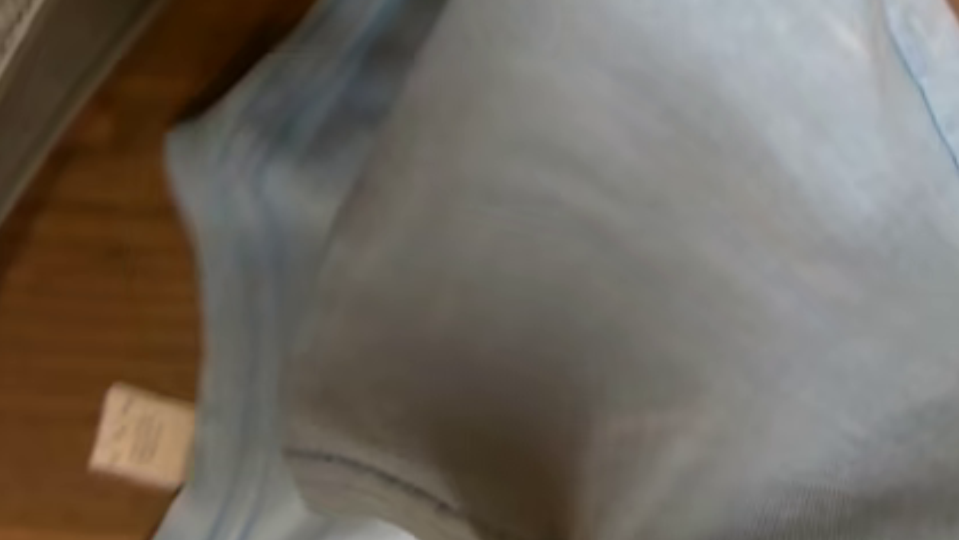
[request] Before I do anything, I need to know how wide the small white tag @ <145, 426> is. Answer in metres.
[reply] Approximately 0.024 m.
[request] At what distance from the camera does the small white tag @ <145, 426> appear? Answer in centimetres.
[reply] About 20.1 cm.
